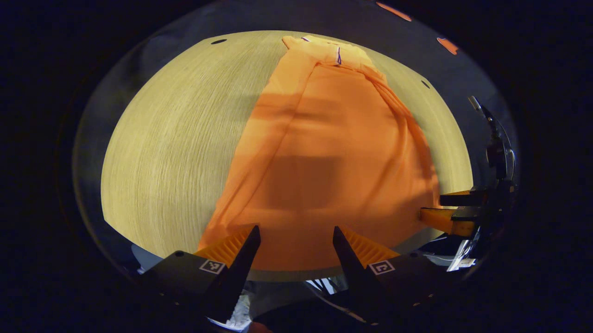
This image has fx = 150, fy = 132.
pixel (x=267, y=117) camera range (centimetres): 17.5
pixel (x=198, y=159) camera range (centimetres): 15.1
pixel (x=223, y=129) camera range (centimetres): 16.6
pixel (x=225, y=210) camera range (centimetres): 14.1
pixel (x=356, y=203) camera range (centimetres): 16.8
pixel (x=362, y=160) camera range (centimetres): 18.3
